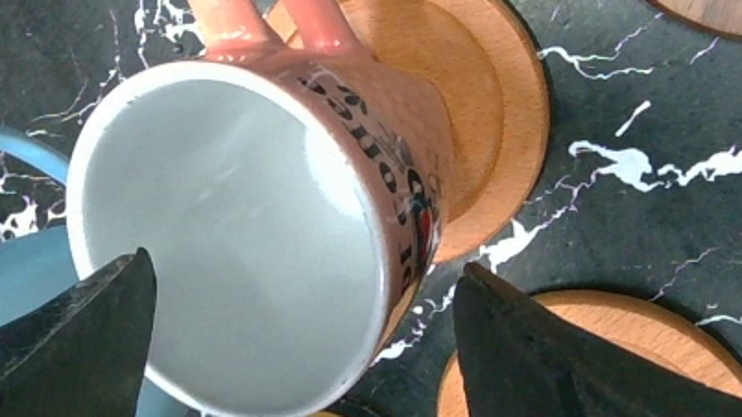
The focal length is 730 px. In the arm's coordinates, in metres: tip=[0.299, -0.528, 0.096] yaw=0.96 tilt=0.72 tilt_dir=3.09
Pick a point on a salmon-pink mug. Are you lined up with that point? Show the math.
Salmon-pink mug: pixel (275, 172)
Where the gripper would land if it went straight down: (318, 263)
Gap right in the picture ≈ -0.015 m
Gap up in the picture ≈ 0.016 m
Picture right, in the arm's axes = (cos(yaw), sin(yaw)) = (cos(0.96), sin(0.96)) = (0.574, 0.819)
Picture up, in the arm's axes = (-sin(yaw), cos(yaw)) = (-0.819, 0.574)
Move = gap right × picture right + gap up × picture up = -0.015 × (0.574, 0.819) + 0.016 × (-0.819, 0.574) = (-0.022, -0.003) m
Target = tip + move = (0.299, -0.528) + (-0.022, -0.003) = (0.277, -0.531) m
Distance to move = √((-0.022)² + (-0.003)²) = 0.022 m
Lined up (within 0.02 m)? 0.022 ≥ 0.02, so no
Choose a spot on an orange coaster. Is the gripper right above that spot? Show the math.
Orange coaster: pixel (423, 13)
Where the gripper would land if it went straight down: (318, 263)
Gap right in the picture ≈ 0.004 m
Gap up in the picture ≈ 0.050 m
Picture right, in the arm's axes = (cos(yaw), sin(yaw)) = (cos(0.96), sin(0.96)) = (0.574, 0.819)
Picture up, in the arm's axes = (-sin(yaw), cos(yaw)) = (-0.819, 0.574)
Move = gap right × picture right + gap up × picture up = 0.004 × (0.574, 0.819) + 0.050 × (-0.819, 0.574) = (-0.039, 0.032) m
Target = tip + move = (0.299, -0.528) + (-0.039, 0.032) = (0.260, -0.496) m
Distance to move = √((-0.039)² + 0.032²) = 0.050 m
Lined up (within 0.02 m)? 0.050 ≥ 0.02, so no
